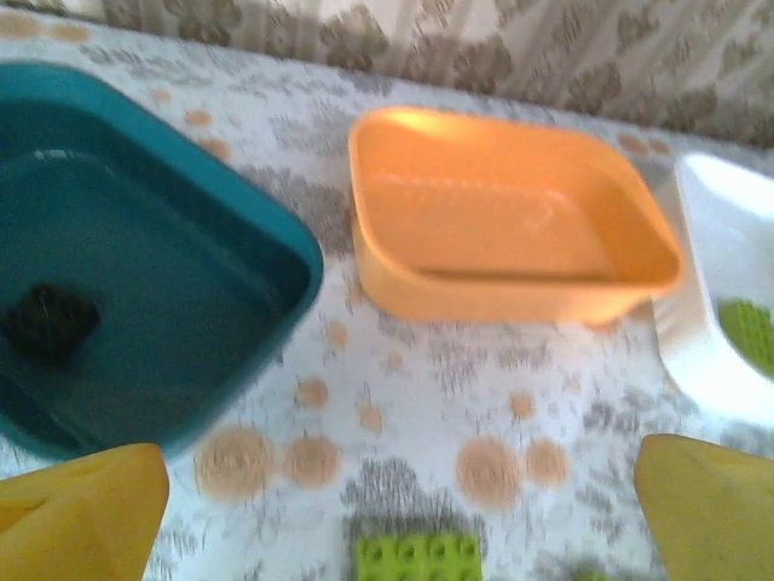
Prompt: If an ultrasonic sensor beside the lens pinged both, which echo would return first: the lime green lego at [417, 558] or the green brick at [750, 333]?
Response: The lime green lego

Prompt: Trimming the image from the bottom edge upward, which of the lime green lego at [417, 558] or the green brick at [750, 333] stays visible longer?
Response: The green brick

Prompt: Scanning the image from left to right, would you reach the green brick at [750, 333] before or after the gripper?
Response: After

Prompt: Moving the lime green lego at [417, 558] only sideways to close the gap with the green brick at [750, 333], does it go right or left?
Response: Right

